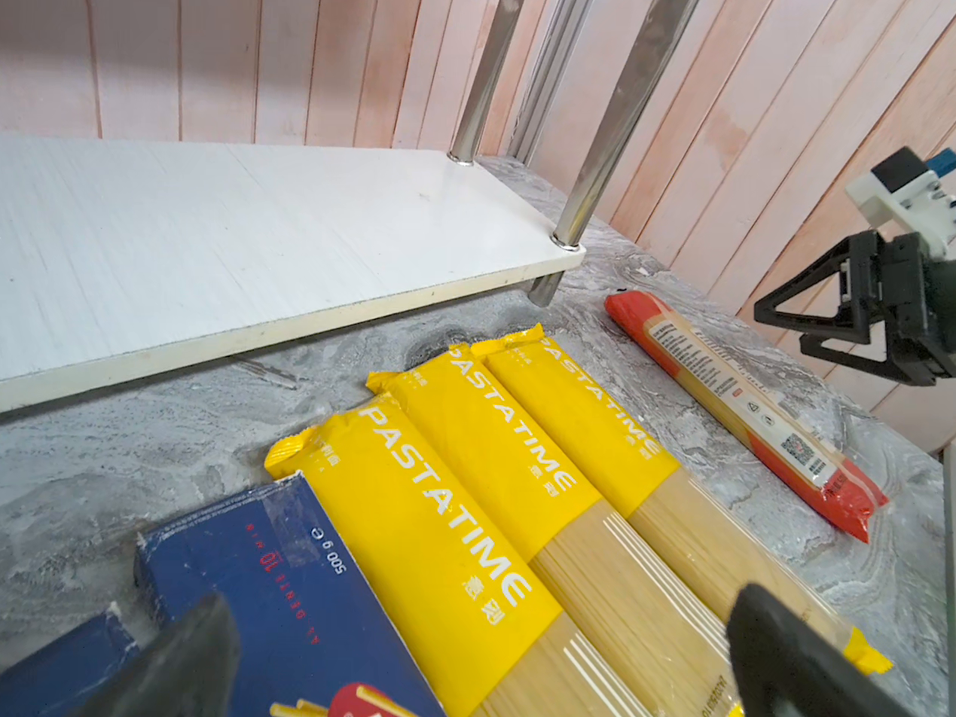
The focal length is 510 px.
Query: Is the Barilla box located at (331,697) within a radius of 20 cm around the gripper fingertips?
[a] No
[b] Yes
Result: [b]
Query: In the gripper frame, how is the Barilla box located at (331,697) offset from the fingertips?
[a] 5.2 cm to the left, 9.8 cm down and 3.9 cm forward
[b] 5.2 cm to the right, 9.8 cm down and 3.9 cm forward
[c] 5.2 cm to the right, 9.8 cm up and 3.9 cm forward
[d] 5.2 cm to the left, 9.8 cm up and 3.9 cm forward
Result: [a]
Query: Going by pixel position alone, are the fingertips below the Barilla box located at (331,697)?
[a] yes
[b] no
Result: [b]
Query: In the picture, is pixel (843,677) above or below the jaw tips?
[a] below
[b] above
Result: [a]
